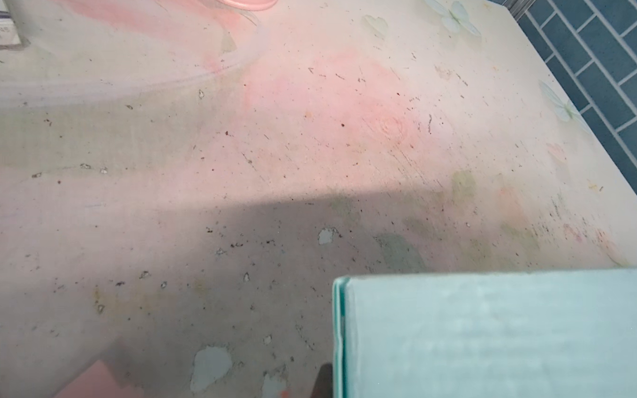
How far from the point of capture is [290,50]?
12.14 inches

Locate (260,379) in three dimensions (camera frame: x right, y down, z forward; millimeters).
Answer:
(-30, 91, 177)

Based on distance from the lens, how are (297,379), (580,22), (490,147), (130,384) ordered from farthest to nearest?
(580,22) > (490,147) > (297,379) > (130,384)

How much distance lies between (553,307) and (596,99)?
69.1 centimetres

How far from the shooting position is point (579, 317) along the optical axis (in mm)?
72

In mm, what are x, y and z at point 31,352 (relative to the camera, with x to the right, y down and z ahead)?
(-126, 63, 152)

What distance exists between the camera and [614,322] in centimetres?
7.1

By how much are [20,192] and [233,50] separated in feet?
0.572

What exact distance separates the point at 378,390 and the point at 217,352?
13.4 centimetres

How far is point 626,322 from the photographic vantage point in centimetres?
7.0

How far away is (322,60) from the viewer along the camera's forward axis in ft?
1.049

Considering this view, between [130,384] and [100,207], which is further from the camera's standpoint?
[100,207]

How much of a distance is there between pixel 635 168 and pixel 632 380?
661mm

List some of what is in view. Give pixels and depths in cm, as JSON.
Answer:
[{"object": "blue panel", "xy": [541, 350], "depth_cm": 6.7}]

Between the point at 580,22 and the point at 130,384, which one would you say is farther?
the point at 580,22

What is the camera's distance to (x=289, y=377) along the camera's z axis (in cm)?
18.2

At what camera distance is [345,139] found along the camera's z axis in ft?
0.921

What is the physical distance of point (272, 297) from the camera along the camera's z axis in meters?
0.198
